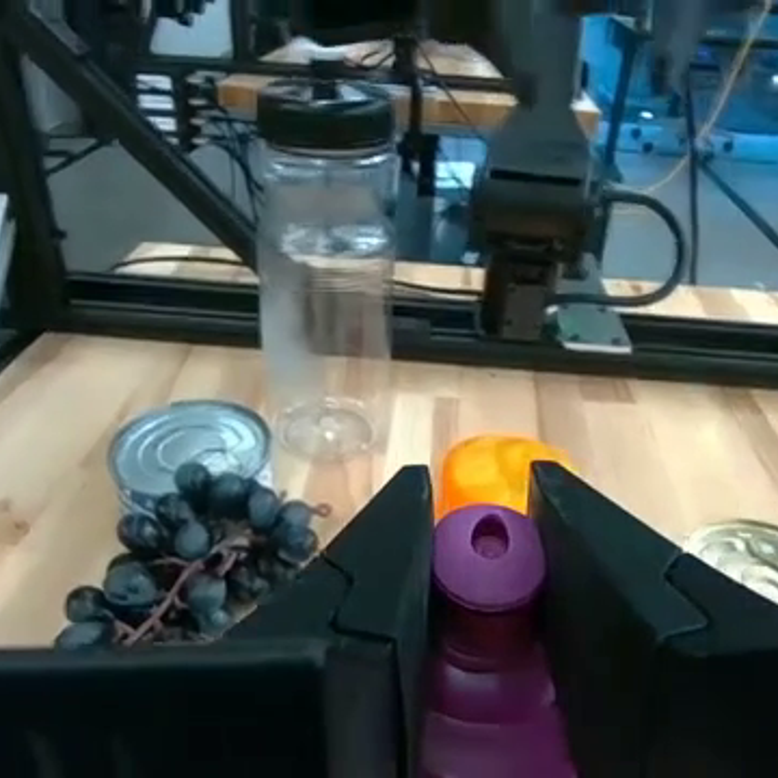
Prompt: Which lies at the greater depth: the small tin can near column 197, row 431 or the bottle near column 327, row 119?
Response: The small tin can.

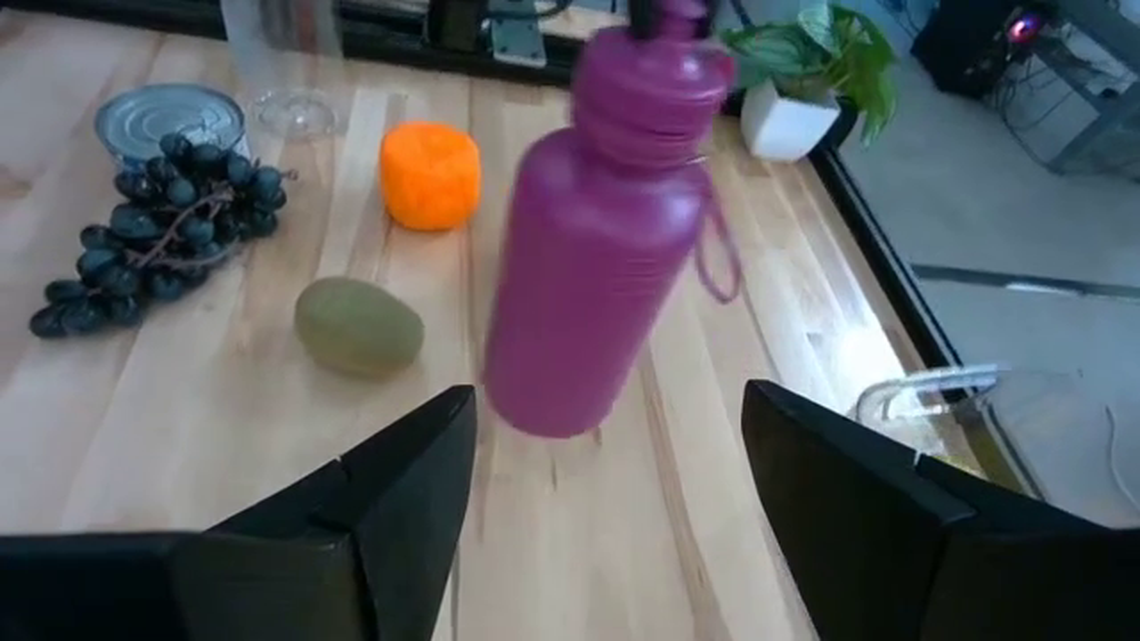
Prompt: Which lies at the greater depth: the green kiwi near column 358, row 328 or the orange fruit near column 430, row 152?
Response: The orange fruit.

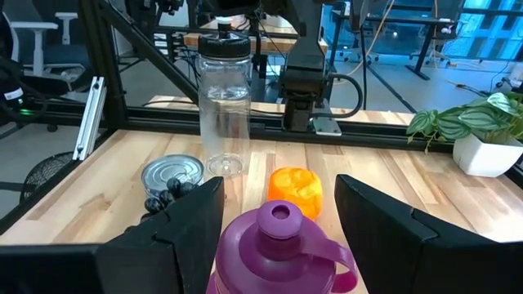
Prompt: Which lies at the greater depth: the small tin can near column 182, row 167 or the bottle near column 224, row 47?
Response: The small tin can.

